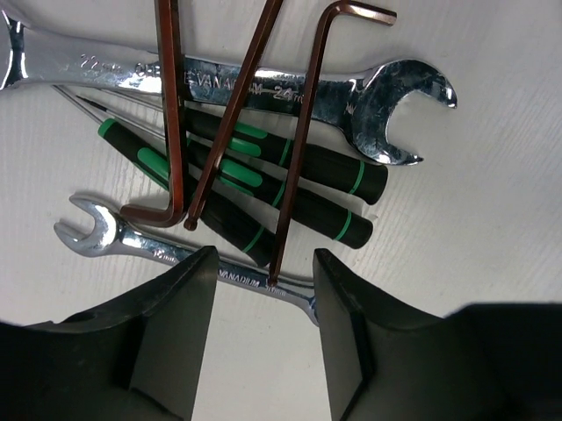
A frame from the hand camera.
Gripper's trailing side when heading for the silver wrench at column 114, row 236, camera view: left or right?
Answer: right
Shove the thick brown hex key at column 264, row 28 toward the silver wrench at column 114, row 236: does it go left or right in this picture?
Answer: left
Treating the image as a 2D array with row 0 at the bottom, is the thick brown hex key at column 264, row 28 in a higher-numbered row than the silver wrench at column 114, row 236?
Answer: yes
